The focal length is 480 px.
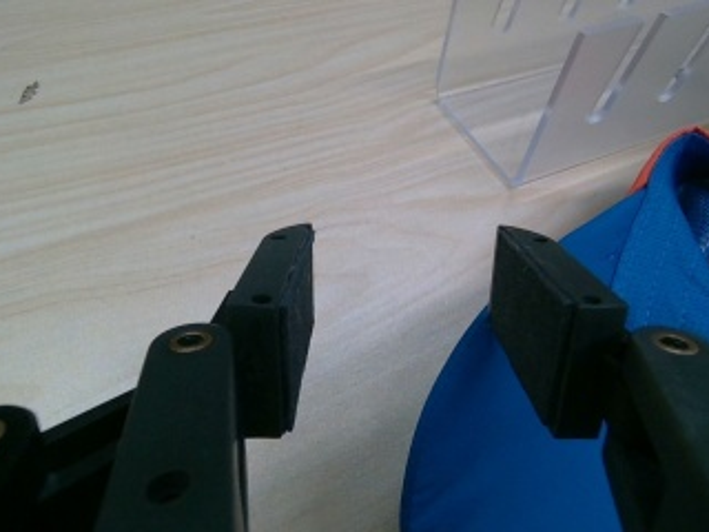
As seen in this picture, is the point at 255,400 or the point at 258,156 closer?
the point at 255,400

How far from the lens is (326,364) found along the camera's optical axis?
0.148 m

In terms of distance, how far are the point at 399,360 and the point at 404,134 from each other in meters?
0.107

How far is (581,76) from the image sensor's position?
0.506ft

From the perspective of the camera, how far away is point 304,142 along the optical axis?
20.5cm

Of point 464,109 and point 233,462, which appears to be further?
point 464,109

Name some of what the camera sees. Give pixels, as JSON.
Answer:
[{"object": "blue cap", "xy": [701, 333]}]

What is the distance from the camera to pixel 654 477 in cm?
6.0

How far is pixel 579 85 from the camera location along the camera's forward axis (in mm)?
157

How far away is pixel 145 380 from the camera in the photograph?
0.213ft

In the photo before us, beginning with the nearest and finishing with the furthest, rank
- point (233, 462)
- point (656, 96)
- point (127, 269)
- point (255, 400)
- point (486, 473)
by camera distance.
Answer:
1. point (233, 462)
2. point (255, 400)
3. point (486, 473)
4. point (127, 269)
5. point (656, 96)

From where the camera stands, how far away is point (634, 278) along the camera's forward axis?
4.94 inches

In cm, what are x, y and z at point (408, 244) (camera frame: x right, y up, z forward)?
(2.0, 0.8, 17.6)

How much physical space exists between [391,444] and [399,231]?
0.077m

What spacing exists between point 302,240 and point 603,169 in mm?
161

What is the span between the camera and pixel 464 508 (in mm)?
101

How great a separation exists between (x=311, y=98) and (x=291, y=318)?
16.3cm

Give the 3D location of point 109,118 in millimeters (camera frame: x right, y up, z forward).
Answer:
(-104, 62, 207)
